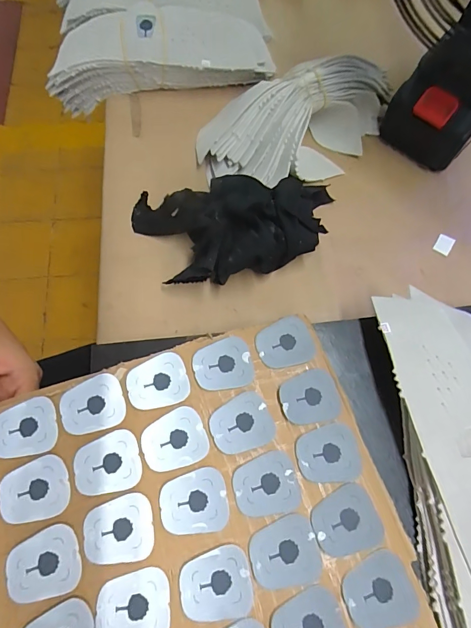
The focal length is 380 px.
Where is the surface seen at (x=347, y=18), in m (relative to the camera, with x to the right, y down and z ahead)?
(0.144, -0.380, 0.489)

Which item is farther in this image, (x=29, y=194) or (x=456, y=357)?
(x=29, y=194)

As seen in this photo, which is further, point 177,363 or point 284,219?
point 284,219

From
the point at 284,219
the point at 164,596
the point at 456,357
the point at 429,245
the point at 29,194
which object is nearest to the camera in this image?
the point at 164,596

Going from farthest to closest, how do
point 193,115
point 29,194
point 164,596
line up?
point 29,194 > point 193,115 > point 164,596

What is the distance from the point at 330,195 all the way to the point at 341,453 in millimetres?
217

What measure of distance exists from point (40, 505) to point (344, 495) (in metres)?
0.178

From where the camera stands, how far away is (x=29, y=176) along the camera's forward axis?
1228 millimetres

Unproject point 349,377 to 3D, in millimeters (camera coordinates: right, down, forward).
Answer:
(78, 44, 261)

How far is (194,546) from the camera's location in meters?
0.215

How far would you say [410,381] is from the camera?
0.776 feet

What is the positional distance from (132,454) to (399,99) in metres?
0.357

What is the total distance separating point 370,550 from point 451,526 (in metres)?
0.047

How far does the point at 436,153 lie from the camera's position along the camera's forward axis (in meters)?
0.345

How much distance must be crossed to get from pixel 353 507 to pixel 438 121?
312mm

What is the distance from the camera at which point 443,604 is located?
0.681ft

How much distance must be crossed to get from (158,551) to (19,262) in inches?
44.83

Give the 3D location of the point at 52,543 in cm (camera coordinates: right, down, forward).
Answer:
(-10.3, 12.9, 21.4)

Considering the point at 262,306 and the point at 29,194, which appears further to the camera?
the point at 29,194

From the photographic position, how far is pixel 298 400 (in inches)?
9.70

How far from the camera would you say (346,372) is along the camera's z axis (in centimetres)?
26.3

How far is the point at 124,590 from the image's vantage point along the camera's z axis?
207mm

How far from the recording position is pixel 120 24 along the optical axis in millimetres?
349
